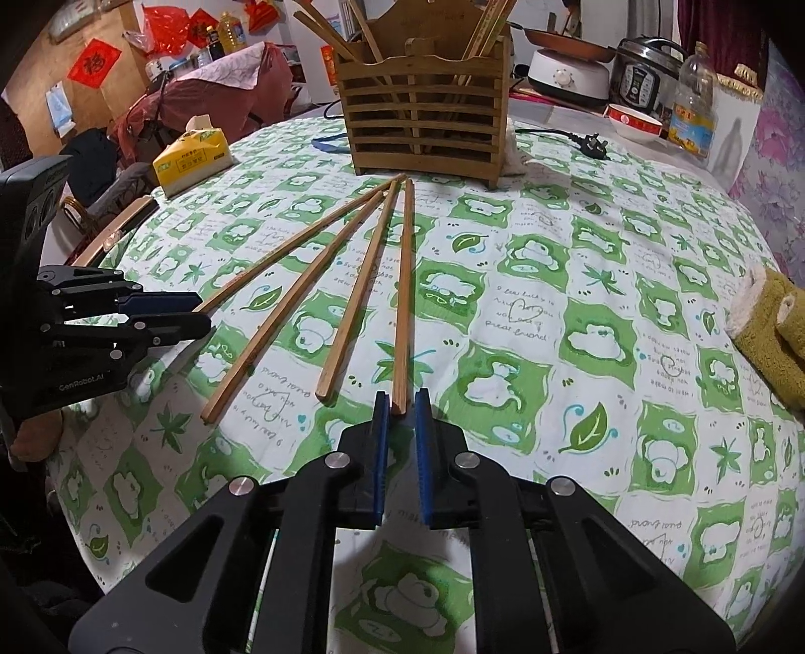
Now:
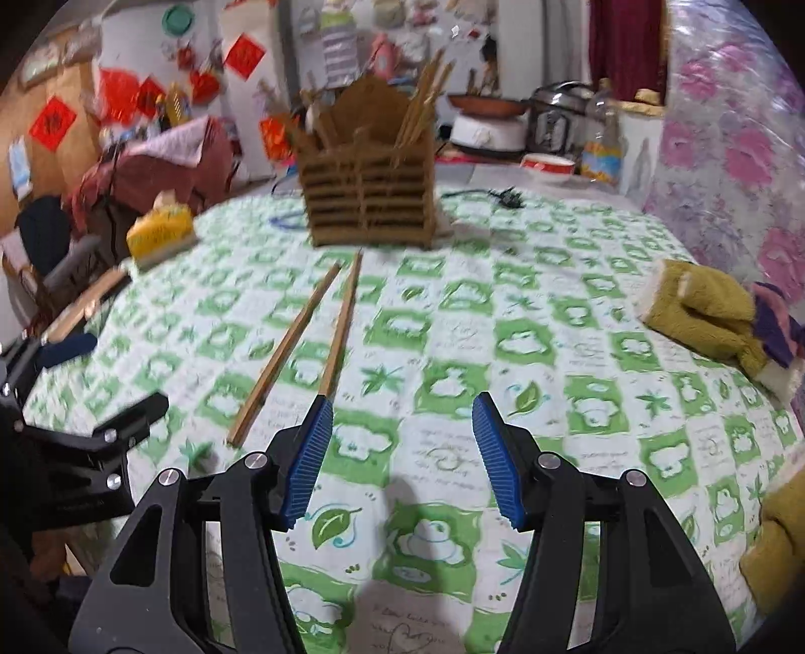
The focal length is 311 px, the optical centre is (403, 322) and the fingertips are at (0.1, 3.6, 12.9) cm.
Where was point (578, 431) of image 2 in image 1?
[640, 486]
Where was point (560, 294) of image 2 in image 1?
[649, 278]
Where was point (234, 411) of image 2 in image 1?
[218, 377]
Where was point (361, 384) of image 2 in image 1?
[376, 365]
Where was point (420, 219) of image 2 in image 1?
[487, 149]
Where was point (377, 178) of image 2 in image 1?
[436, 97]
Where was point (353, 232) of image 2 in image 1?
[403, 159]
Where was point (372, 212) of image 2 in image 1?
[427, 137]
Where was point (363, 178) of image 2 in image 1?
[418, 95]
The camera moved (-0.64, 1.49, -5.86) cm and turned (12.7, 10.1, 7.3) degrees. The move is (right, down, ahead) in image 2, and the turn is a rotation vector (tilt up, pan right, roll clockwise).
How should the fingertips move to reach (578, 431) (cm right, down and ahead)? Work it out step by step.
Match in image 1: (640, 486)
Lens distortion: too large to triangulate
Depth by eye ≈ 14.7 cm
Right of the camera ≈ 9.9 cm
Down from the camera ≈ 6.2 cm
Offset = (right, down, depth) − fingertips = (9.9, 6.2, 14.7) − (0.1, 3.6, 12.9) = (9.8, 2.6, 1.8) cm
If I closed now, would that point be between the fingertips? no
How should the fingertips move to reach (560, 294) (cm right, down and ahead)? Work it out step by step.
Match in image 1: (649, 278)
Lens distortion: too large to triangulate
Depth by eye ≈ 24.9 cm
Right of the camera ≈ 13.9 cm
Down from the camera ≈ -2.4 cm
Offset = (right, down, depth) − fingertips = (13.9, -2.4, 24.9) − (0.1, 3.6, 12.9) = (13.8, -6.0, 12.0) cm
If I closed now, would that point be between the fingertips? no
